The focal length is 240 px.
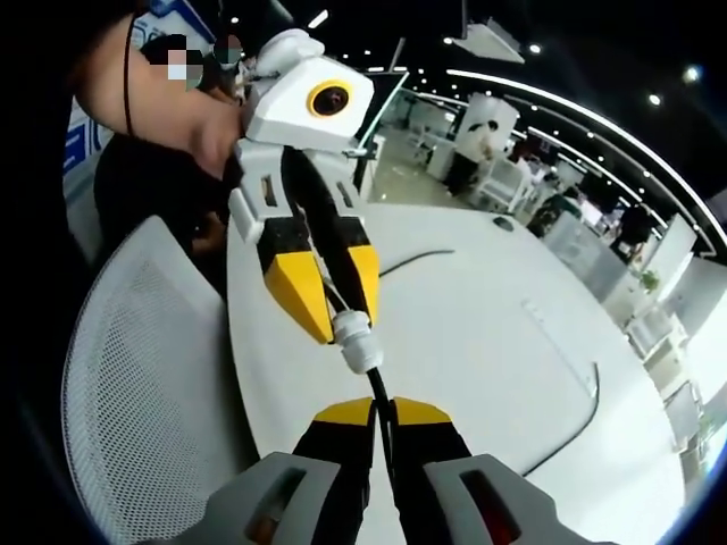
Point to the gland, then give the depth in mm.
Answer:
(358, 342), 114 mm

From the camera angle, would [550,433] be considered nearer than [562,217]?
Yes

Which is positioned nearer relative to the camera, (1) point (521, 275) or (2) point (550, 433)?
(2) point (550, 433)

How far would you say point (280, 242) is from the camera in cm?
10.7

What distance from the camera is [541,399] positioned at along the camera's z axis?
12.08 inches

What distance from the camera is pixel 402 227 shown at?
60.2 centimetres

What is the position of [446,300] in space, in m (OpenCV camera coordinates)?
(0.136, 0.035, 0.435)

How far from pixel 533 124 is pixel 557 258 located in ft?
16.762

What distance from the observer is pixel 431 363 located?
0.322 metres

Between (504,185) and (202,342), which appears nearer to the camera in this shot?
(202,342)

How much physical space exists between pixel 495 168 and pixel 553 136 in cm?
329.6

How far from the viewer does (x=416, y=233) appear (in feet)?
1.960

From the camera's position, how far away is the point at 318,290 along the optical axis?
113 mm

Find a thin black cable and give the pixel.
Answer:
(377, 390)

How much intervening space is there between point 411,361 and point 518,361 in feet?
0.708

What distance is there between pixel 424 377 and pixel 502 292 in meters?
0.329

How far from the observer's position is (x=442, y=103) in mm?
4246

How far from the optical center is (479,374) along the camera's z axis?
0.327 metres

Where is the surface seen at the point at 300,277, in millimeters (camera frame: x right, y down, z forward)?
(-35, -2, 109)
